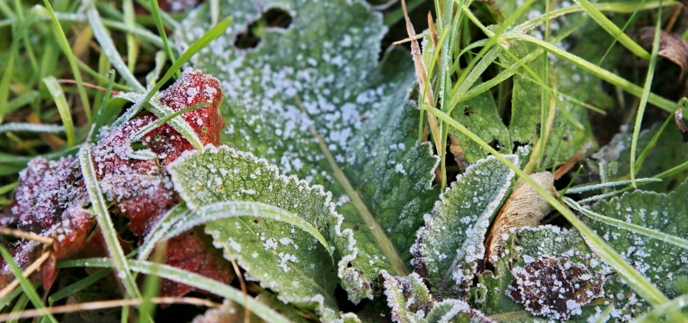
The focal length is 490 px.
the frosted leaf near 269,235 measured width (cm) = 3.4
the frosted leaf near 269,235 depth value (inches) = 6.3
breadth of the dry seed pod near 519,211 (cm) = 1.3
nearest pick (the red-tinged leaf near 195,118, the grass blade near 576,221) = grass blade
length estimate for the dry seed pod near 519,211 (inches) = 1.5
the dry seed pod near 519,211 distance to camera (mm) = 172
